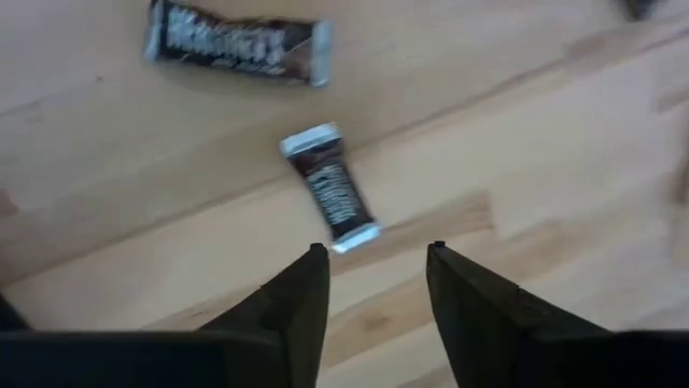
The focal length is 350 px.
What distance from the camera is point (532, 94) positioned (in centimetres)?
22.6

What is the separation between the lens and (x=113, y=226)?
0.190 meters

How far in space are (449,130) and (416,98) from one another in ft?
0.102

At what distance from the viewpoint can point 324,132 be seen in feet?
0.640

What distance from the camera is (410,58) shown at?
20.1 cm

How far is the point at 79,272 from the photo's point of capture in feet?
0.631

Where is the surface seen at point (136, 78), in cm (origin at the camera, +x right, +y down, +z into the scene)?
(-10.5, -5.9, 17.2)

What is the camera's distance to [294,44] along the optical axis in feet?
0.575

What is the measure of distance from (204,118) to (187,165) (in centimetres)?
2.7

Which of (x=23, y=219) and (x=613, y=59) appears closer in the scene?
(x=23, y=219)

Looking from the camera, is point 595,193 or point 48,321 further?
point 595,193

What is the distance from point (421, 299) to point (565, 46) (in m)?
0.194

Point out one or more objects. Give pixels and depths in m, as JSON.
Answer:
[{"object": "dark candy", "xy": [327, 189], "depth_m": 0.196}]

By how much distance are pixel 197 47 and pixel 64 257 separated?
0.444 ft

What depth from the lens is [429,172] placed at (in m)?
0.225

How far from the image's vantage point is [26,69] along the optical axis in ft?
0.526

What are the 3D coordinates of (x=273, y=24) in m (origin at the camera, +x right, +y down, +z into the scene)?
(-0.036, -0.085, 0.170)

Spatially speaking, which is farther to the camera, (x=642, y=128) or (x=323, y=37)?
(x=642, y=128)
